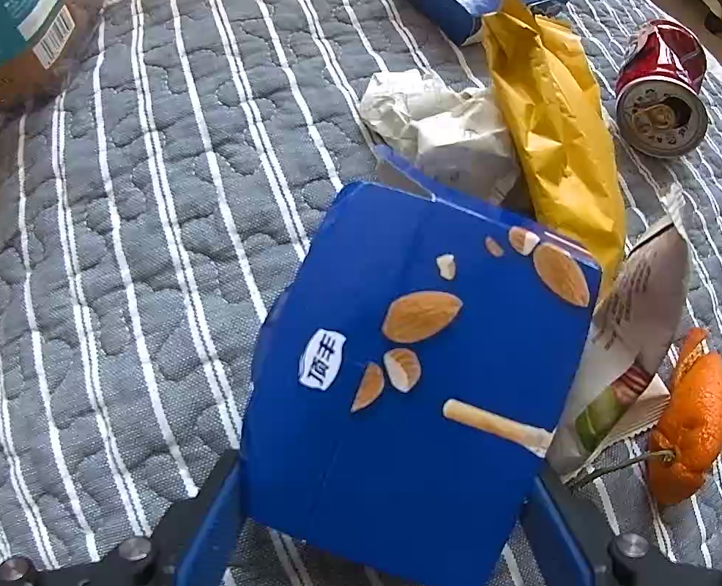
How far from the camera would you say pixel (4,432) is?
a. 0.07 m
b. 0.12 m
b. 0.12 m

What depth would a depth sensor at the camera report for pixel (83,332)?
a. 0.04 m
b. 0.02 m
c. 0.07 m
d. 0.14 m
d. 0.14 m

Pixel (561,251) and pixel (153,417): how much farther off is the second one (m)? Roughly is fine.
0.03 m

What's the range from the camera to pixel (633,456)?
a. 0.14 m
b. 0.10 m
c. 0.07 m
a. 0.14 m

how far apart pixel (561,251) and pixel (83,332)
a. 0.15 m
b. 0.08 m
a. 0.15 m

